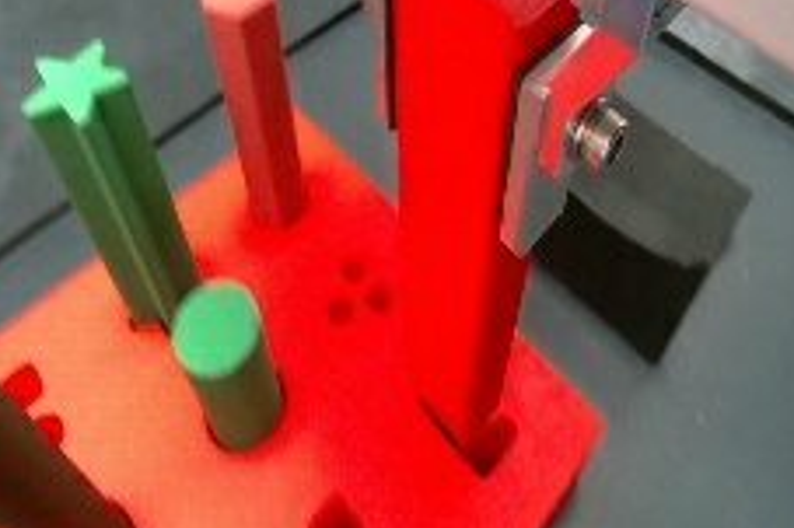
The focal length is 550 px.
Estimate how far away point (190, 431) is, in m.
0.24
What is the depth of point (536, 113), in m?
0.11
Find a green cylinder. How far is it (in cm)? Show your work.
Location: (222, 347)
Edges: (191, 377), (267, 351)
Size in the image = √((267 - 191)² + (377 - 351)²) = 80 px
Actual size ≈ 2.9 cm
Distance = focal length · actual size / size in the image = 550 · 2.9 / 80 = 19.9 cm
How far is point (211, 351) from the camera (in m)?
0.21
